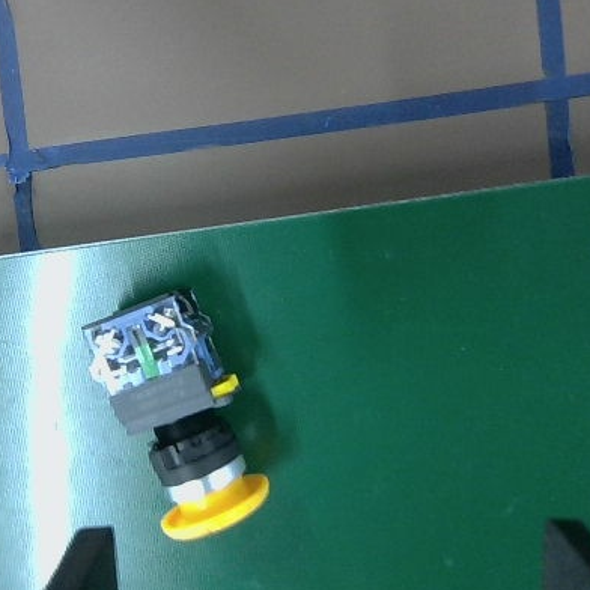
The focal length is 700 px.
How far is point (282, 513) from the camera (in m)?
0.251
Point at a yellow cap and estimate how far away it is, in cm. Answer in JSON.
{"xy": [190, 520], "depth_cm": 23.5}
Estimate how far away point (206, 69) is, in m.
0.311
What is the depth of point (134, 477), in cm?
25.6
